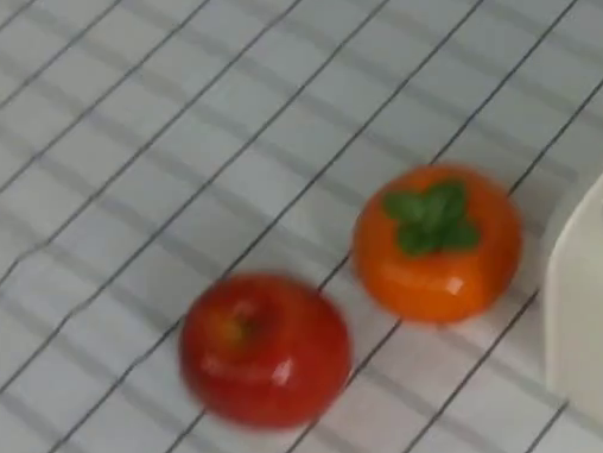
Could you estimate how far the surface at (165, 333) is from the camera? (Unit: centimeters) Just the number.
59.1
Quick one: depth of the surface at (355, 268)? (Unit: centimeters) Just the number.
53.3
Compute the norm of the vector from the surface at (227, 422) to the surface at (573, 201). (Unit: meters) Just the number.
0.209
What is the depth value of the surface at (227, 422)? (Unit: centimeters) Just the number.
51.0
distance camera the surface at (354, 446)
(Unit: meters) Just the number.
0.529
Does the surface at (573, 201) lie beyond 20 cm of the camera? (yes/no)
yes
